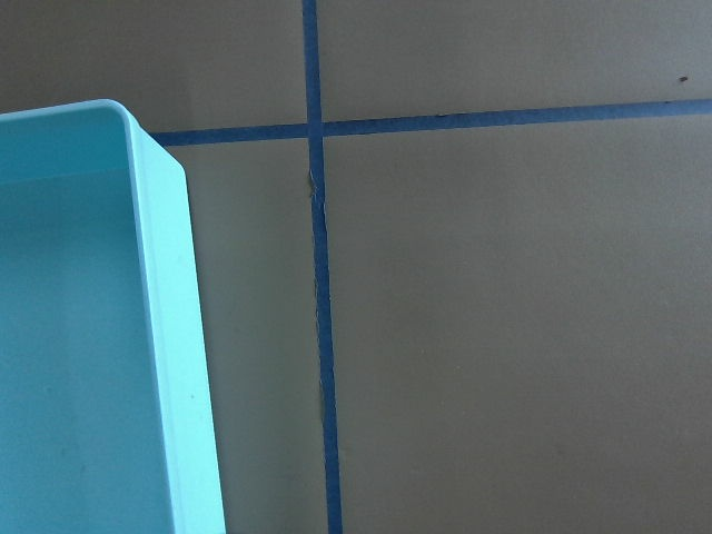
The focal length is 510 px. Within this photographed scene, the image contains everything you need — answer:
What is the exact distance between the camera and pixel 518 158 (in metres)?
0.361

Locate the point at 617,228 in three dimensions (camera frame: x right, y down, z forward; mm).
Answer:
(182, -26, 359)

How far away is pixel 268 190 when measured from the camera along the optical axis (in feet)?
1.199

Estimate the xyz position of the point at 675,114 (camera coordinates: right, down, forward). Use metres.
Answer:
(0.222, -0.106, 0.358)

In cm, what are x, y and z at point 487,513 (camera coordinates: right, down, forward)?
(9.1, 17.4, 35.9)

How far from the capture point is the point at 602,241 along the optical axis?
1.177 ft

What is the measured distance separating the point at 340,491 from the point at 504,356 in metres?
0.149

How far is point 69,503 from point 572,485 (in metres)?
0.352

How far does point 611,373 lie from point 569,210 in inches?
4.60

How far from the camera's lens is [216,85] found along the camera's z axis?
367mm

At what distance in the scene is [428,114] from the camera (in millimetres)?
363

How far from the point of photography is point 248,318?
365mm

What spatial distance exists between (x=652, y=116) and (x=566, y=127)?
0.060 metres

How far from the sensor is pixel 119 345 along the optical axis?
36.1 centimetres

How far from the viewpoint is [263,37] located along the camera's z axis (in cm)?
36.7

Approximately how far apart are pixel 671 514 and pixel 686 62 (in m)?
0.316

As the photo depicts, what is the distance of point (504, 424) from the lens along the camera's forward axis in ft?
1.180

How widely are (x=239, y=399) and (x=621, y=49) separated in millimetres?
365
